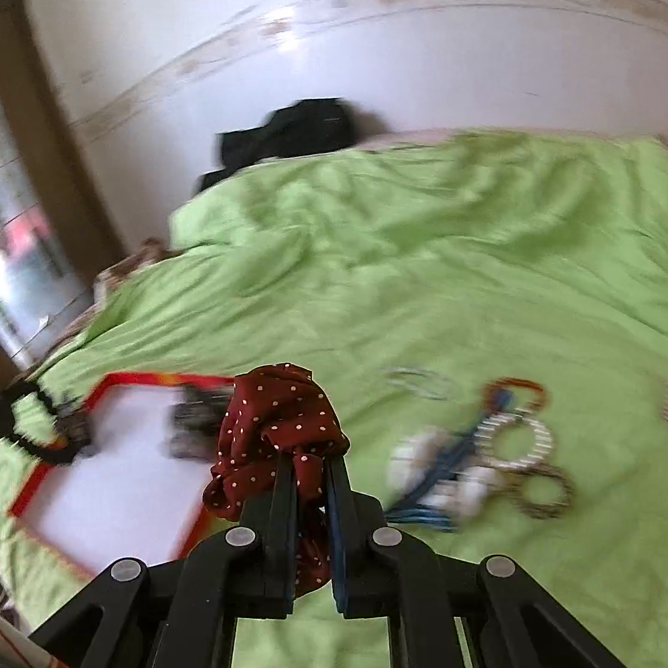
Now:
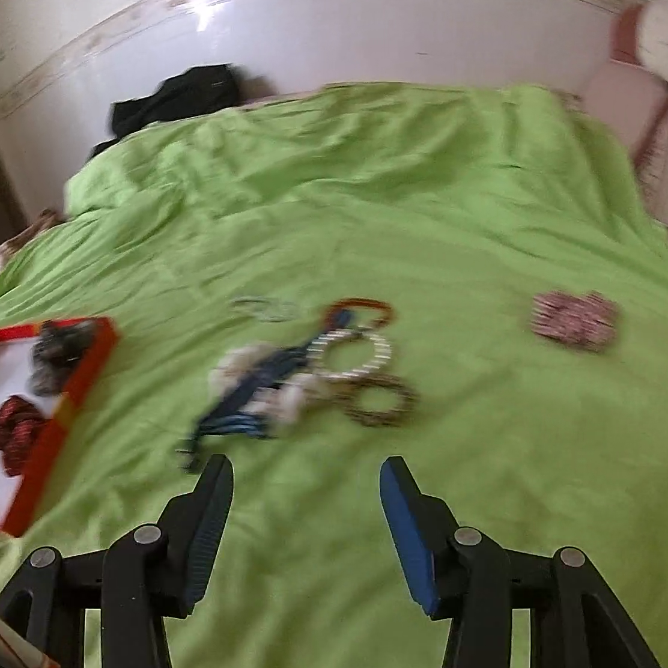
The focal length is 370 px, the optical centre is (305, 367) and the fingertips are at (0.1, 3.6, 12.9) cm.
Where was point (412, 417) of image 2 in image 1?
[571, 509]
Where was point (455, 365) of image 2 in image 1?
[603, 454]
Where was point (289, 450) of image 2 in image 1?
[466, 542]
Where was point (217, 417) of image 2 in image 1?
[400, 508]
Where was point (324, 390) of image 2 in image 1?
[500, 483]
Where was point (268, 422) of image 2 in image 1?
[450, 515]
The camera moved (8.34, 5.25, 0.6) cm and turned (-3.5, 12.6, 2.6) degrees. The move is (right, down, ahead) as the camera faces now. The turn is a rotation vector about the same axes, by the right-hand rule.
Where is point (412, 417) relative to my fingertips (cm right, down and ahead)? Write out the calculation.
In image 1: (571, 509)
Lens distortion: too large to triangulate
Depth ≈ 26.8 cm
Right of the camera ≈ 8.1 cm
Down from the camera ≈ 3.7 cm
From the fingertips = (right, down, depth) - fingertips = (8.1, 3.7, 26.8) - (0.1, 3.6, 12.9) = (8.0, 0.1, 13.9) cm
Between the fingers? no
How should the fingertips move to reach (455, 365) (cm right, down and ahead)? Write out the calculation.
In image 1: (603, 454)
Lens distortion: too large to triangulate
Depth ≈ 29.4 cm
Right of the camera ≈ 12.7 cm
Down from the camera ≈ -0.2 cm
From the fingertips = (right, down, depth) - fingertips = (12.7, -0.2, 29.4) - (0.1, 3.6, 12.9) = (12.6, -3.8, 16.5) cm
Between the fingers? no
